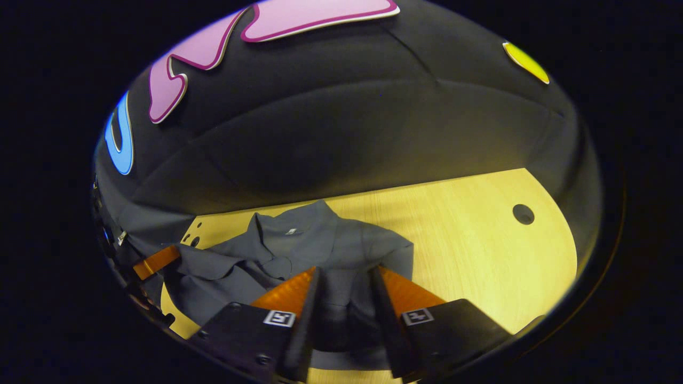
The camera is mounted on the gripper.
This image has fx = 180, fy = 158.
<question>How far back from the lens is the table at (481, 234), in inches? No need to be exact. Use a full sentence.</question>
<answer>The range from the camera to the table at (481, 234) is 8 inches.</answer>
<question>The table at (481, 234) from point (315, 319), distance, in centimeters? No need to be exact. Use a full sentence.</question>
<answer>distance from the table at (481, 234) to point (315, 319) is roughly 26 centimeters</answer>
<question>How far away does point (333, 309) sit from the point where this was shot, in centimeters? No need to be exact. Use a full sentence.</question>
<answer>Looking through the camera, point (333, 309) is about 16 centimeters away.</answer>
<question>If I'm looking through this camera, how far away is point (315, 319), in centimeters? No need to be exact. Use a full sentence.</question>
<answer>Point (315, 319) has a depth from the camera of 7 centimeters.</answer>
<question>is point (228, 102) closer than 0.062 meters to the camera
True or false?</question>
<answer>false</answer>
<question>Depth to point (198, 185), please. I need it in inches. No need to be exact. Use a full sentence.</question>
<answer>The distance between the lens and point (198, 185) is 11 inches.</answer>
